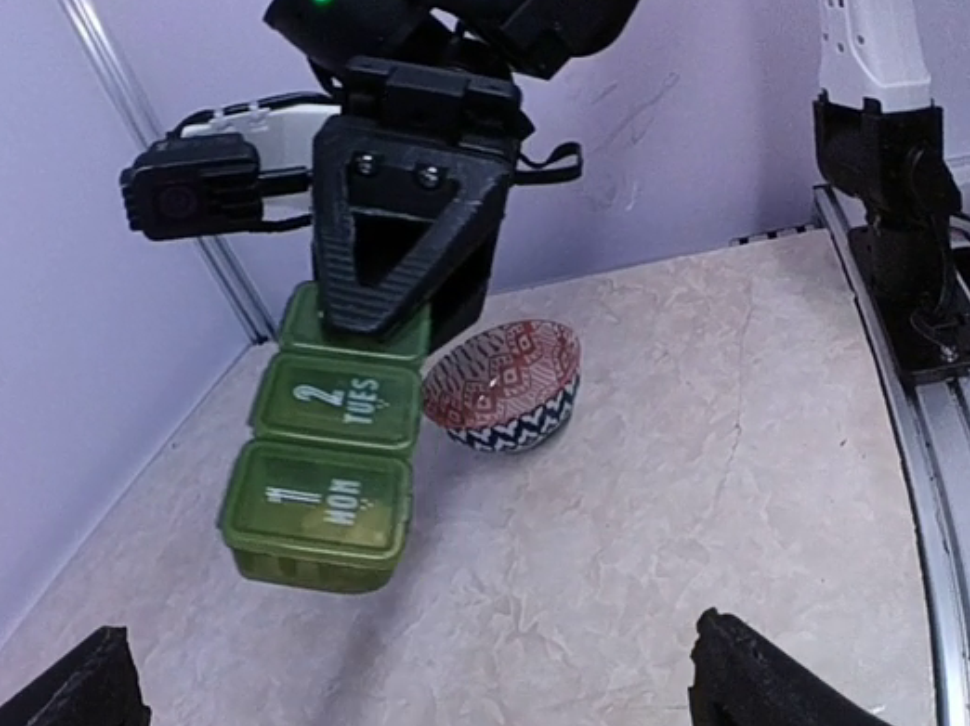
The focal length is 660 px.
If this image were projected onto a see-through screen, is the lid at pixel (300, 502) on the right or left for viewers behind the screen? Right
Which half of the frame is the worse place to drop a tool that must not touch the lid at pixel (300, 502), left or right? Left
